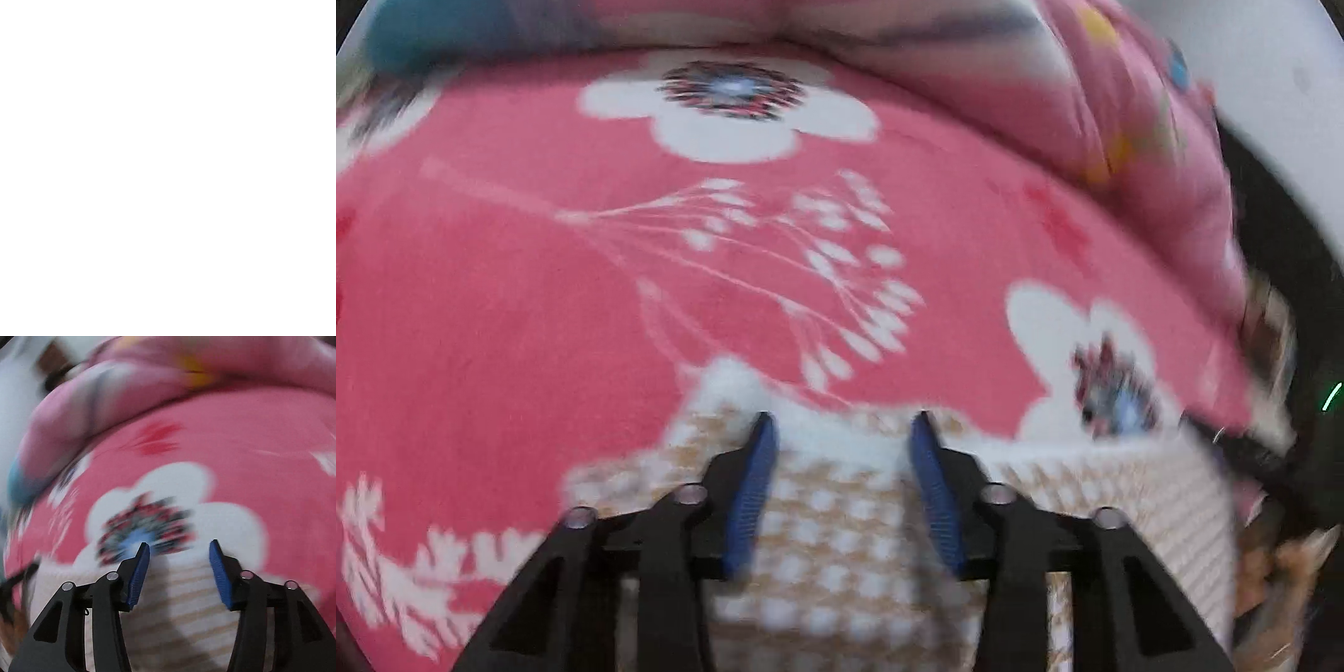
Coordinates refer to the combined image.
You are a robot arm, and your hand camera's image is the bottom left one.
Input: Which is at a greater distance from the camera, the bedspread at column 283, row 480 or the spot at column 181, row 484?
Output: The spot at column 181, row 484
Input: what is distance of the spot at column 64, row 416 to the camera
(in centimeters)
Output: ~32.1 cm
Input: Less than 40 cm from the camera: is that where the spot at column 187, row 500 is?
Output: Yes
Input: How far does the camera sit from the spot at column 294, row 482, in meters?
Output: ~0.118 m
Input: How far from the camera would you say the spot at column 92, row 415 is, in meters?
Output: ~0.350 m
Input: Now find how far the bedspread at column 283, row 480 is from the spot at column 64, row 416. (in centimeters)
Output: ~49.6 cm
